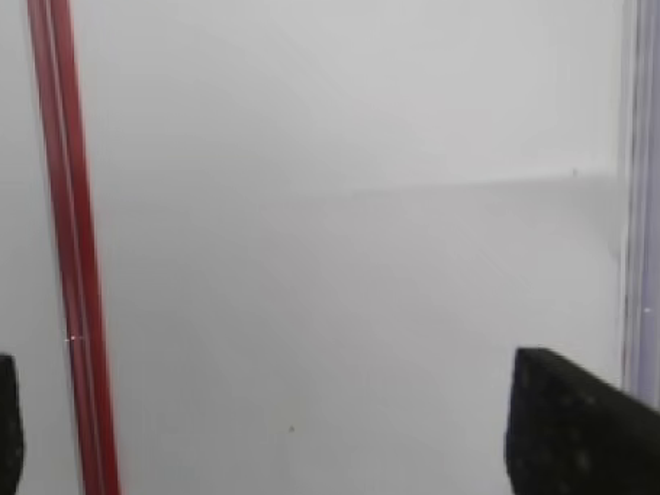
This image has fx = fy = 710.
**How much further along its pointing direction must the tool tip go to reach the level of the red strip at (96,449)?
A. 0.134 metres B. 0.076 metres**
B. 0.076 metres

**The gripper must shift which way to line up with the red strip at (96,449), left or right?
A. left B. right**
A. left

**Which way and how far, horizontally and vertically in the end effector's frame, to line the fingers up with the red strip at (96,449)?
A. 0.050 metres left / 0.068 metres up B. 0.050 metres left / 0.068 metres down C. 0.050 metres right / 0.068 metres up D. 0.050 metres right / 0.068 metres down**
B. 0.050 metres left / 0.068 metres down

